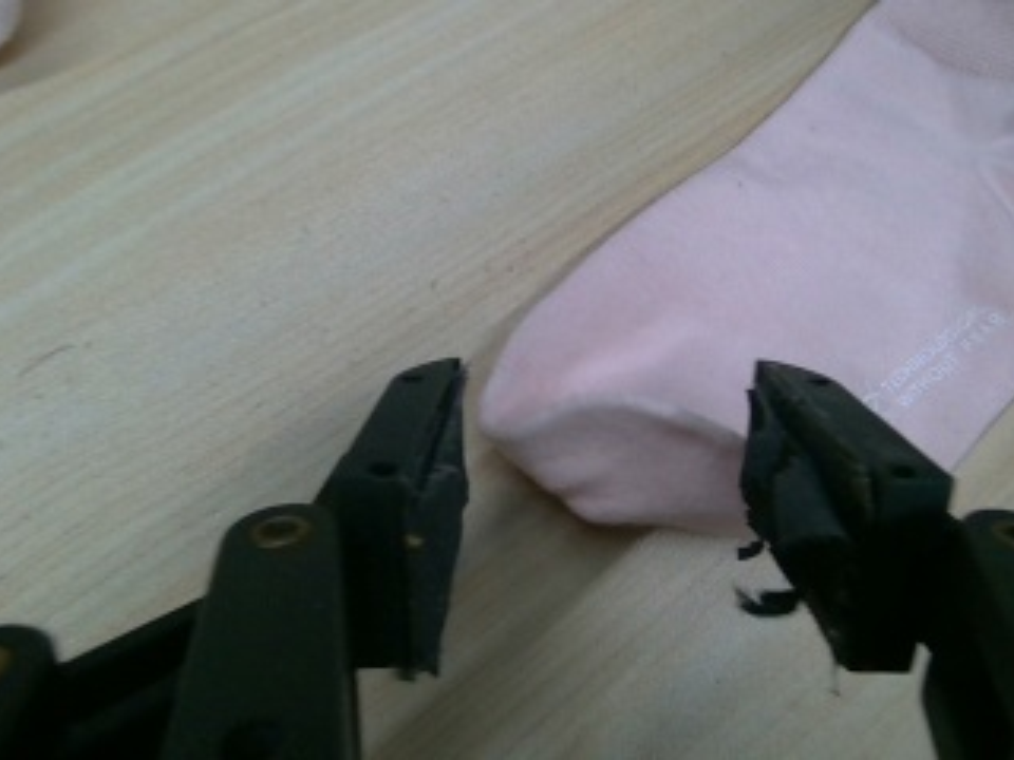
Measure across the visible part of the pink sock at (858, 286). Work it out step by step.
Real span ≈ 8.2 cm
Edge pixels: (737, 148), (983, 429)
Apparent span = √((983 − 737)² + (429 − 148)²) = 373 px
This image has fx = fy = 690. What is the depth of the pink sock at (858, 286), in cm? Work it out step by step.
Depth = focal length × real span / apparent span = 690 × 8.2 / 373 = 15.2 cm
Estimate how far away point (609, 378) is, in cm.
11.2
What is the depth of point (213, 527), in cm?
11.5
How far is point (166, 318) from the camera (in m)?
0.123
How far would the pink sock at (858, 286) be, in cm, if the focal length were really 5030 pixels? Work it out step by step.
Depth = focal length × real span / apparent span = 5030 × 8.2 / 373 = 110.6 cm
